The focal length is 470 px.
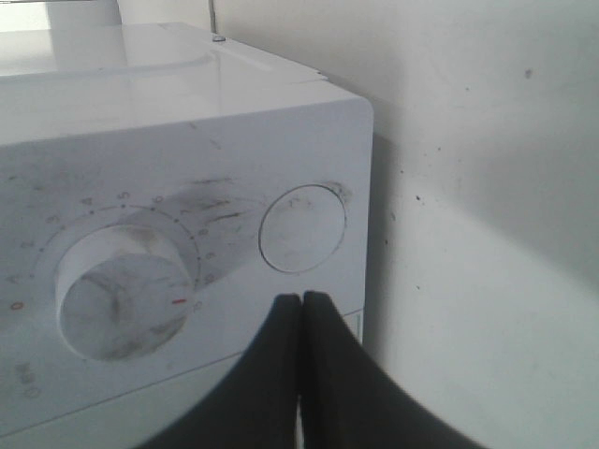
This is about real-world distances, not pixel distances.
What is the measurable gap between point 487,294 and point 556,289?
28mm

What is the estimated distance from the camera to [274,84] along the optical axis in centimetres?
18.2

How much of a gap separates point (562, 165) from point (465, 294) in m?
0.062

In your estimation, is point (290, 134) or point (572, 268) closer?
point (572, 268)

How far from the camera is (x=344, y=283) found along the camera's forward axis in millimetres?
191

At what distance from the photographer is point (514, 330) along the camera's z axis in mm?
150

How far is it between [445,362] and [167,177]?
0.129 m

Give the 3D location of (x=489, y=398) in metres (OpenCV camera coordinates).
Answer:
(0.067, 0.068, 0.167)

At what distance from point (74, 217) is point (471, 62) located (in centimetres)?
12.7

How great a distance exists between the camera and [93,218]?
0.442 feet

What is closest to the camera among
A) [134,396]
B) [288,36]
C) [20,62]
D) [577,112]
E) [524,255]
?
[577,112]

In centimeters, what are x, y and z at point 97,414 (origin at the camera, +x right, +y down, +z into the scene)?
(-6.9, 7.2, 16.2)

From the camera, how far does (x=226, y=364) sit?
179 millimetres

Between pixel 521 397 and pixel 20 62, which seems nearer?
pixel 521 397

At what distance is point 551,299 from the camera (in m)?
0.135

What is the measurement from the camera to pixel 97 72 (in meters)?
0.196

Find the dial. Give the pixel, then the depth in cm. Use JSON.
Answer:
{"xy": [123, 291], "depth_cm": 13.0}

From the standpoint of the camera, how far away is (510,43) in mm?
132
